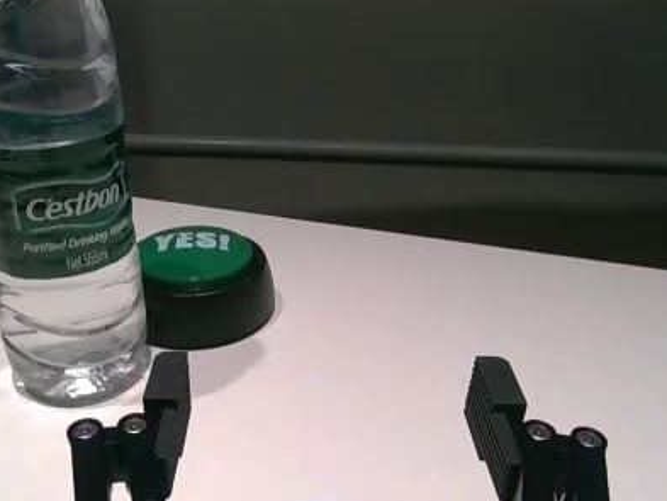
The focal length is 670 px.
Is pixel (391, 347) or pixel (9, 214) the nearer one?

Pixel (9, 214).

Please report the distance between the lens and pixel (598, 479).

0.135m.

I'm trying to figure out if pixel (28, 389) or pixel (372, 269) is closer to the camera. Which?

Pixel (28, 389).

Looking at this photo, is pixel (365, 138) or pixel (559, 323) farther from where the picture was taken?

Pixel (365, 138).

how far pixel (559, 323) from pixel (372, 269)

0.107m.

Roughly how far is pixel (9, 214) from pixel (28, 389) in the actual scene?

0.089m.

